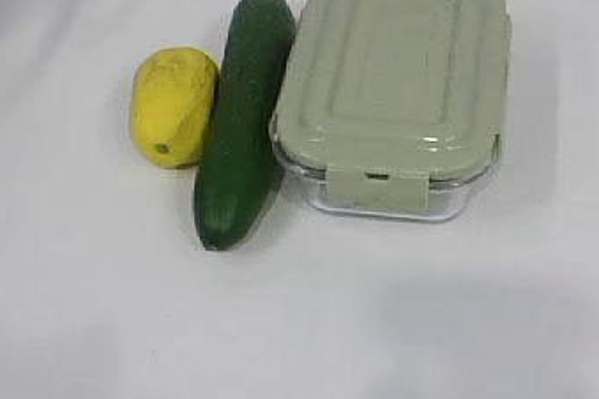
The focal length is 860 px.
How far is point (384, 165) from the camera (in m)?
0.380
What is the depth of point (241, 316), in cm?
40.2
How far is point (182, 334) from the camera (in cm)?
39.7
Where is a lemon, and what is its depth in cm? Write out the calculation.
Location: (174, 87)
Opposite edges: (165, 167), (179, 47)
Span in pixels = √((179 - 165)² + (167 - 47)²) = 121 px
Real span ≈ 6.2 cm
Depth = focal length · real span / span in pixels = 860 · 6.2 / 121 = 44.1 cm
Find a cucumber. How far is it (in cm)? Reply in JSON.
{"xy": [237, 175], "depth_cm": 41.5}
